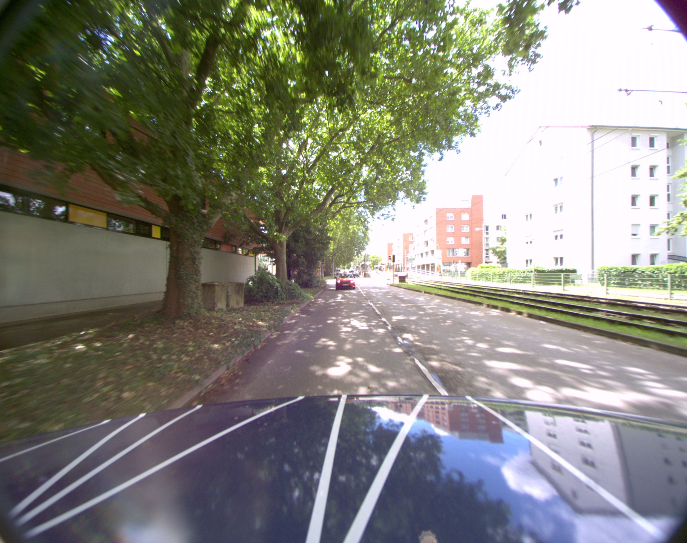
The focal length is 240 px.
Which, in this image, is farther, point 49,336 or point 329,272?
point 329,272

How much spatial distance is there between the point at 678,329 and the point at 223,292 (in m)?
13.2

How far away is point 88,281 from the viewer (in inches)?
348

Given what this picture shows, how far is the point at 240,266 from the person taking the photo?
70.9 feet

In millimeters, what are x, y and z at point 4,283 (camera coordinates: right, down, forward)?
(-9423, 266, 6669)

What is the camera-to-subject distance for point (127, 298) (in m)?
10.4

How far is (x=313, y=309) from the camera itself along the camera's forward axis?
10964 millimetres

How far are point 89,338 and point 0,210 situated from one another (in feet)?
16.9

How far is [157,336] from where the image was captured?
4.86 meters

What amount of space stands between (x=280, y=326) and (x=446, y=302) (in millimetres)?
8332

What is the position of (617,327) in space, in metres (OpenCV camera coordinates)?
(7.43, 1.44, 6.58)

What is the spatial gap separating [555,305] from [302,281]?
15.9 metres

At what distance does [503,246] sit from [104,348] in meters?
58.6

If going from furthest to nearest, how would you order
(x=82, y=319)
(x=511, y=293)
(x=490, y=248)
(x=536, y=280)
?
(x=490, y=248)
(x=536, y=280)
(x=511, y=293)
(x=82, y=319)

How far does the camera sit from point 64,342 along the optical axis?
555 cm

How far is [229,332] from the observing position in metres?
5.65

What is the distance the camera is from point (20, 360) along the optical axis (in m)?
4.18

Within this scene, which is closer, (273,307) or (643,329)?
(643,329)

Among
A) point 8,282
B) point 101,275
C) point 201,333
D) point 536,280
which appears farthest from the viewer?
point 536,280

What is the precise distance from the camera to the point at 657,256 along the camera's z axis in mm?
22630

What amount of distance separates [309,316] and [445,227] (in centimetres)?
5403

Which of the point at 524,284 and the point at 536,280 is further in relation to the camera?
the point at 524,284

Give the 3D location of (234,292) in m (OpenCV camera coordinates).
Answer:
(-4.06, 0.67, 8.91)
